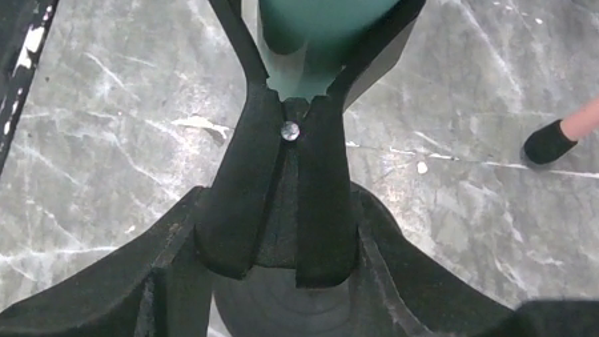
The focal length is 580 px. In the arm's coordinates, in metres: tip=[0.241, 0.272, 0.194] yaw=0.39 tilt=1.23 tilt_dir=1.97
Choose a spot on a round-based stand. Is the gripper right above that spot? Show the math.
Round-based stand: pixel (286, 321)
Spot straight below the gripper: (280, 205)
Offset right in the picture ≈ -0.010 m
Offset up in the picture ≈ -0.020 m
Picture right, in the arm's axes = (cos(yaw), sin(yaw)) = (cos(0.39), sin(0.39)) = (0.925, 0.380)
Picture up, in the arm's axes = (-sin(yaw), cos(yaw)) = (-0.380, 0.925)
Move = offset right × picture right + offset up × picture up = -0.010 × (0.925, 0.380) + (-0.020) × (-0.380, 0.925) = (-0.002, -0.022) m
New position = tip + move = (0.241, 0.272) + (-0.002, -0.022) = (0.239, 0.250) m
Length of the move = √((-0.002)² + (-0.022)²) = 0.022 m
Lined up (within 0.02 m)? 0.022 ≥ 0.02, so no
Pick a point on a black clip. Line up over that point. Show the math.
Black clip: pixel (274, 219)
Spot straight below the gripper: (280, 205)
Offset right in the picture ≈ 0.002 m
Offset up in the picture ≈ -0.009 m
Picture right, in the arm's axes = (cos(yaw), sin(yaw)) = (cos(0.39), sin(0.39)) = (0.925, 0.380)
Picture up, in the arm's axes = (-sin(yaw), cos(yaw)) = (-0.380, 0.925)
Move = offset right × picture right + offset up × picture up = 0.002 × (0.925, 0.380) + (-0.009) × (-0.380, 0.925) = (0.005, -0.008) m
New position = tip + move = (0.241, 0.272) + (0.005, -0.008) = (0.246, 0.264) m
Length of the move = √(0.005² + (-0.008)²) = 0.009 m
Lined up to begin with (within 0.02 m)? 0.009 < 0.02, so yes
